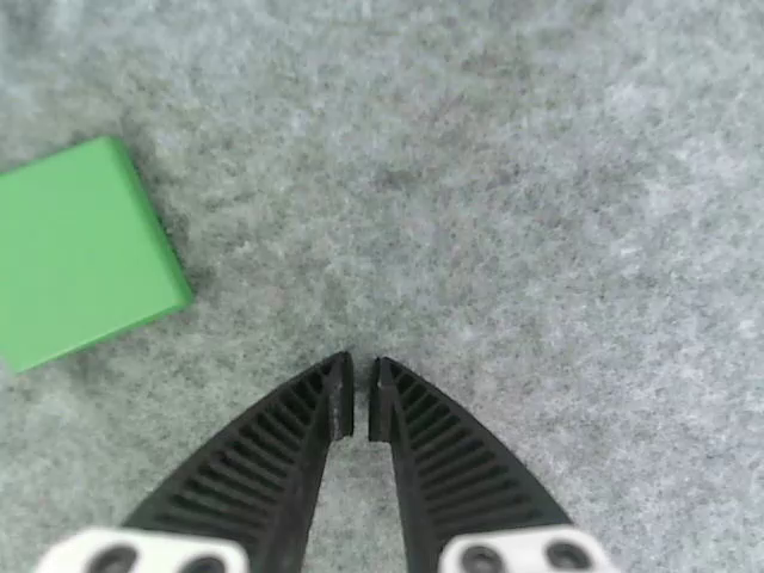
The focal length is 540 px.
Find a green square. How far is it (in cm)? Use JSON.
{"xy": [79, 250], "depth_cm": 10.2}
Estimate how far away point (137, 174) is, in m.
0.112
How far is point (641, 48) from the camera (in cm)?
12.0
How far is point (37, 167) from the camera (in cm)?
10.0
